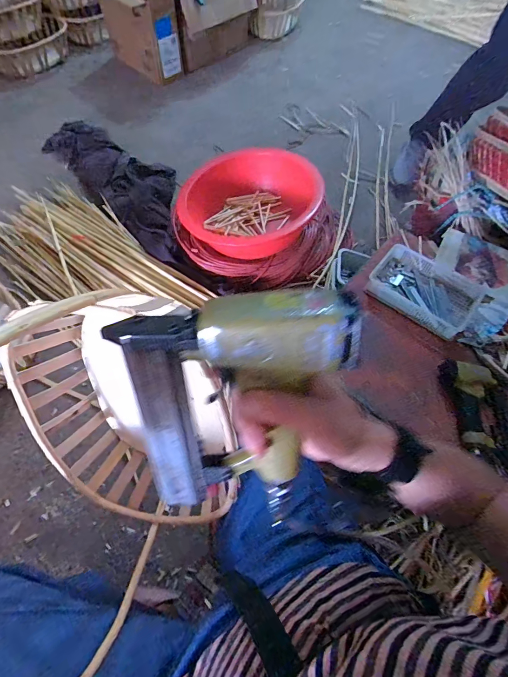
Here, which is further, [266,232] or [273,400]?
[266,232]

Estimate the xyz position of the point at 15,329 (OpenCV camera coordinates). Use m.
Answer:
(-0.184, -0.007, 0.270)

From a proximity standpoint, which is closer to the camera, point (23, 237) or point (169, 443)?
point (169, 443)

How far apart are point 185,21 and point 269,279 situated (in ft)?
4.524

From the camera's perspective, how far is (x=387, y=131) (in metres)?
1.716

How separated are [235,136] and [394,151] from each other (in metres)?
0.783

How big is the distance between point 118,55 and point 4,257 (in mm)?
1183

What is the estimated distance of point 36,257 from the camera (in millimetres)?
1141

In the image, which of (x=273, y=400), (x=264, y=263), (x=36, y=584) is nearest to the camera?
(x=273, y=400)

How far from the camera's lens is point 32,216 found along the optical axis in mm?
1227

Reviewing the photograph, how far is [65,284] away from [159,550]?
80.4 cm

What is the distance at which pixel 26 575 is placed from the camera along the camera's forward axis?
0.506 m

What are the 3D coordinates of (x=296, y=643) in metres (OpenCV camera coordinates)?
(0.040, 0.287, 0.330)

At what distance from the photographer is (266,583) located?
471 millimetres

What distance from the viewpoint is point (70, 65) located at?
70.11 inches

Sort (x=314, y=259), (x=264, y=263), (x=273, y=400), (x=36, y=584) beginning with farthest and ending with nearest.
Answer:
(x=314, y=259)
(x=264, y=263)
(x=36, y=584)
(x=273, y=400)

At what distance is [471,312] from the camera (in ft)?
2.784

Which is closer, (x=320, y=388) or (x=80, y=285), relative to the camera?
(x=320, y=388)

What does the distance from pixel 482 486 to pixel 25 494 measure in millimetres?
957

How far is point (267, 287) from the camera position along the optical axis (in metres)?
1.107

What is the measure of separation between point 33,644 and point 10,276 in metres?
1.041

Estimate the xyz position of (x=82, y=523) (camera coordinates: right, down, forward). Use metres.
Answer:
(-0.406, 0.437, 0.829)

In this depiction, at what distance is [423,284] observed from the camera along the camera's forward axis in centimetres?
89.5
